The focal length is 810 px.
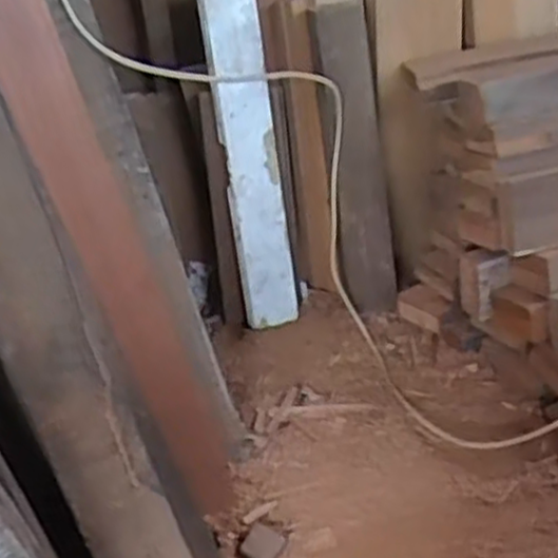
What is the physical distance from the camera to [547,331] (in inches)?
53.47

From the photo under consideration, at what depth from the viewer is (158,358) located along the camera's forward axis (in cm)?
128.1

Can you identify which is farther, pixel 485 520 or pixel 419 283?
pixel 419 283

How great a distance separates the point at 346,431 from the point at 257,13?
75.1 cm

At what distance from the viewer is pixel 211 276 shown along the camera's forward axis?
168.0cm

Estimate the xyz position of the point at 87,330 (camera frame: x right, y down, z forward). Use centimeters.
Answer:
(-22.9, 6.2, 95.9)

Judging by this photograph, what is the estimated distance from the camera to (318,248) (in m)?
1.67

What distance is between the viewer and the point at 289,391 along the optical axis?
1527 mm

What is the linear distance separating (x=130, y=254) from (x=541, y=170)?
703 mm

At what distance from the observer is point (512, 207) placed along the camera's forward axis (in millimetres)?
1402

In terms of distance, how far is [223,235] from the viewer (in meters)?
1.61

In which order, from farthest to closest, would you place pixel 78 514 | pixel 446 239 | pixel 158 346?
pixel 446 239 → pixel 158 346 → pixel 78 514

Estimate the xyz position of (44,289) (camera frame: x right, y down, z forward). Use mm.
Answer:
(-271, 12, 926)

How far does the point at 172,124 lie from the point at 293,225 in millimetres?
327

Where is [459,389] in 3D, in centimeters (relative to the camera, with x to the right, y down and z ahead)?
(33.2, 20.4, 151.6)

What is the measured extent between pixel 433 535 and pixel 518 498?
15.6cm

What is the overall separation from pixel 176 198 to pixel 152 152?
10.6cm

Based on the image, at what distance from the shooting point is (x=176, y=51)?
4.807ft

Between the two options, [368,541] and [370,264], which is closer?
[368,541]

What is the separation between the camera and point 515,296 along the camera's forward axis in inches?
57.05

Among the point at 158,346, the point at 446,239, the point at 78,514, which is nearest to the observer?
the point at 78,514

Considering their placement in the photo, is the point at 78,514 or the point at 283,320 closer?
the point at 78,514

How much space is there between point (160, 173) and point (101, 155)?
43.3 cm
